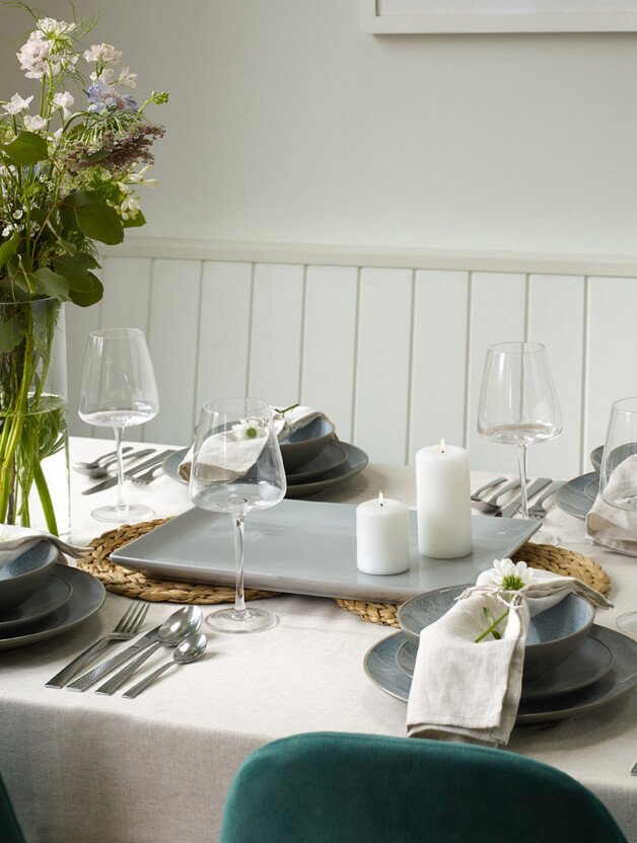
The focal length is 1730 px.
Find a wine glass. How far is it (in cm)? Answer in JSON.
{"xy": [236, 485], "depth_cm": 165.5}
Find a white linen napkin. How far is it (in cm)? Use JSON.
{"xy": [482, 667], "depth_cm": 146.9}
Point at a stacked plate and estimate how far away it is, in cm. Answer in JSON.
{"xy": [305, 459], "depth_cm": 214.1}
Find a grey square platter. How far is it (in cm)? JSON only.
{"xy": [308, 551], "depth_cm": 184.5}
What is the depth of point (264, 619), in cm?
170.5
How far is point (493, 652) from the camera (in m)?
1.478
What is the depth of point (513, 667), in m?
1.465
